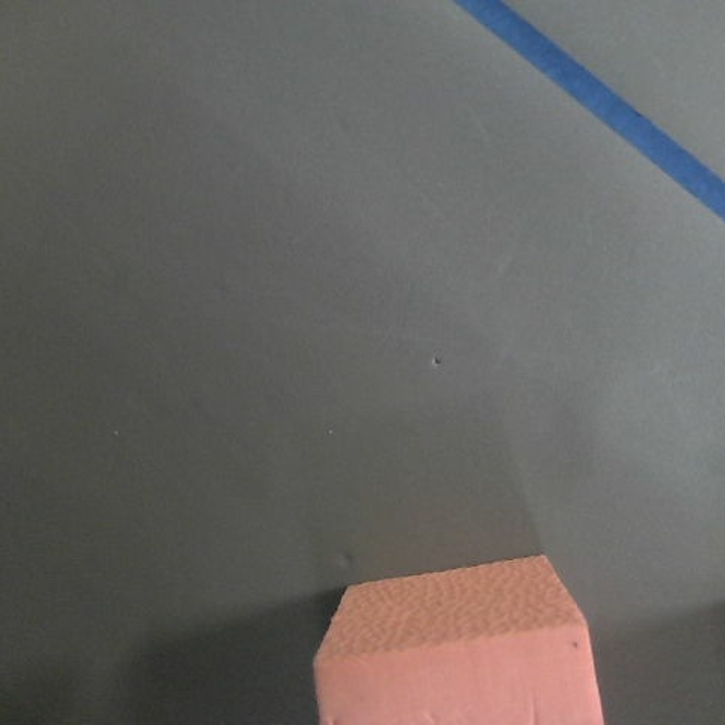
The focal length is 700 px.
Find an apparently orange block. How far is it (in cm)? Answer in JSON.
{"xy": [478, 645], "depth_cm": 13.4}
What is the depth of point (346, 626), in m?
0.157
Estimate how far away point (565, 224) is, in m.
0.203
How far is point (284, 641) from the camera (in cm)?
19.6
